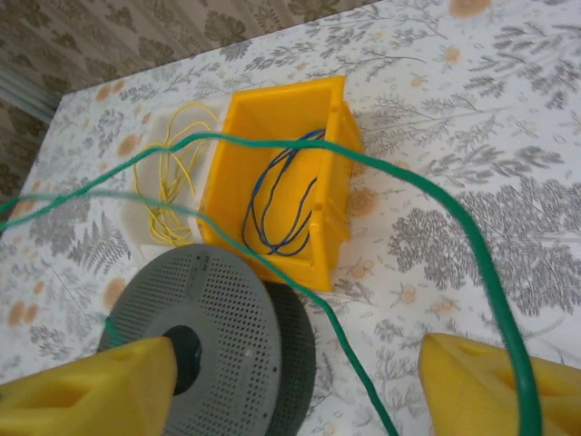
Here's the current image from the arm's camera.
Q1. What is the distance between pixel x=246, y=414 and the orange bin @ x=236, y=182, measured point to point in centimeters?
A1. About 20.6 cm.

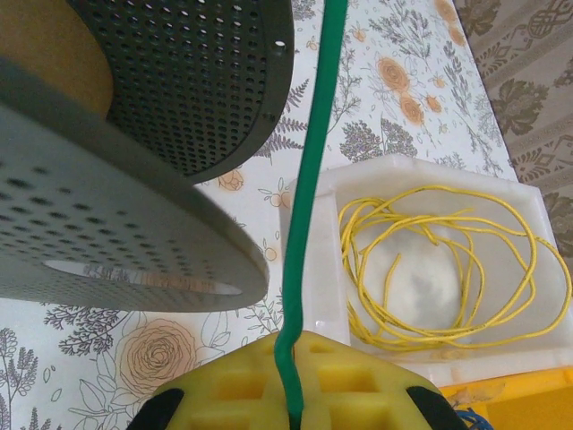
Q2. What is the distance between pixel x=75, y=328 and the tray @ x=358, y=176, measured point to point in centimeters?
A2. About 17.0 cm.

